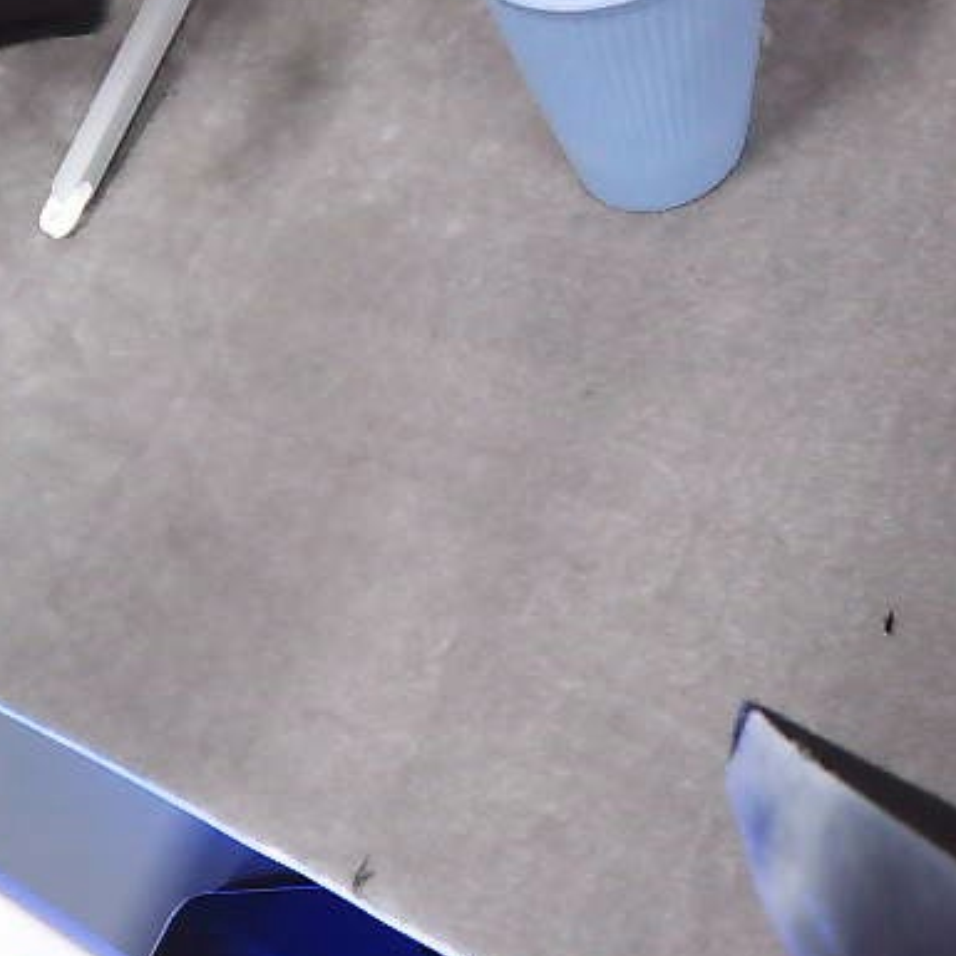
The cup at (626, 60): left or right of the hand?
Right

Camera distance of the cup at (626, 60)?
11.5 inches

